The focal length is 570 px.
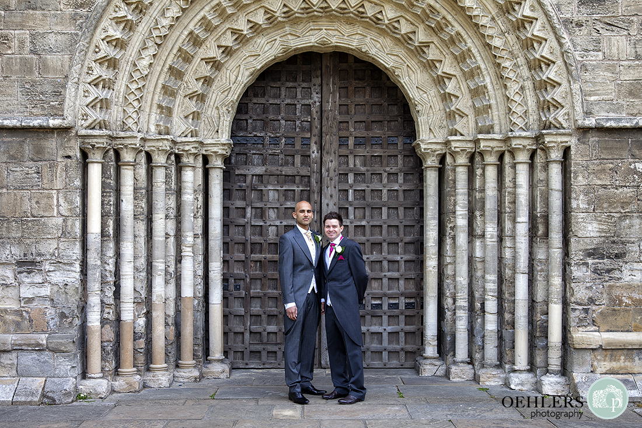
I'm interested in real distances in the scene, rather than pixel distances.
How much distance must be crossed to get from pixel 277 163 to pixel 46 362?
2.95 metres

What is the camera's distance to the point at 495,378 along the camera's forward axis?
5.44m

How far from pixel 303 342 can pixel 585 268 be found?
2.64m

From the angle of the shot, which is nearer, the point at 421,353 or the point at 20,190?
the point at 20,190

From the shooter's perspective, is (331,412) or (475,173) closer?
(331,412)

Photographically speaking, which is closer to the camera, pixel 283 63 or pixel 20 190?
pixel 20 190

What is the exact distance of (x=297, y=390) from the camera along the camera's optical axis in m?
4.87

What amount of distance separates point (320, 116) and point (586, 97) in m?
2.63

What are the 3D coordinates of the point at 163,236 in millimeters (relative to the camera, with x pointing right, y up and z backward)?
(-1524, -220, -5492)

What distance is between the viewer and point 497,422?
443 cm

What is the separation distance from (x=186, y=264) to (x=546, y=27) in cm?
407

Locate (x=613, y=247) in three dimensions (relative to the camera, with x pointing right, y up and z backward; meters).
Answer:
(2.65, -0.31, -5.16)

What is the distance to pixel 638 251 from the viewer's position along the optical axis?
516 cm

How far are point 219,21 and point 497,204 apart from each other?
128 inches

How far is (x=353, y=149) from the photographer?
6168 millimetres

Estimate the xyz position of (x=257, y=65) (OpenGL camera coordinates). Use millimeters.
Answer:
(-643, 1511, -5777)

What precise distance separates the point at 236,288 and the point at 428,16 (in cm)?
343

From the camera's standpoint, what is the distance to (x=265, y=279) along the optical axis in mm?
6129

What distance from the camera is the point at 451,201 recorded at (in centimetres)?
579

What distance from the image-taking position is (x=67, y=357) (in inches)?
199

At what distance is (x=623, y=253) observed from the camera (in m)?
5.16
